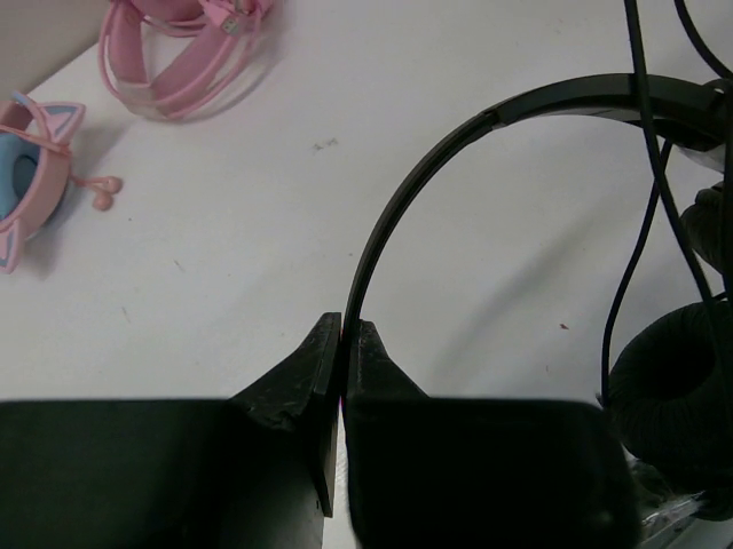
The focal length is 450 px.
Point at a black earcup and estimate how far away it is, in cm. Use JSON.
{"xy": [668, 399], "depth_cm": 15.8}
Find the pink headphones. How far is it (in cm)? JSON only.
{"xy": [184, 86], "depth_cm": 41.6}
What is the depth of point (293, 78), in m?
0.455
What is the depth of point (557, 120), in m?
0.390
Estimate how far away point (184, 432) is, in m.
0.033
